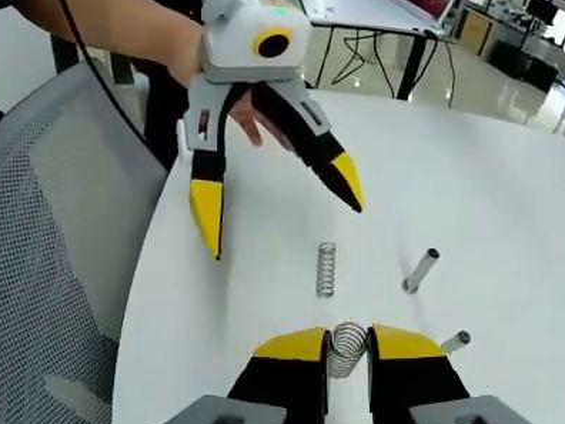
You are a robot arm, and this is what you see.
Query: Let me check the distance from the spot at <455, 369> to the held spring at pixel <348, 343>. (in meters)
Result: Straight line: 0.170 m.
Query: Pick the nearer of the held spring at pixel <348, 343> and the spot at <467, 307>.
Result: The held spring at pixel <348, 343>.
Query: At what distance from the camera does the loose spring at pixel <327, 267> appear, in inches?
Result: Around 10.8 in.
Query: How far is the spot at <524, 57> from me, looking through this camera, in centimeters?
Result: Around 304.0 cm.
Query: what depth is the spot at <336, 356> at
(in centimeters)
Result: Somewhere near 11.6 cm.
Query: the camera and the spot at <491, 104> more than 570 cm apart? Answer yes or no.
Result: no
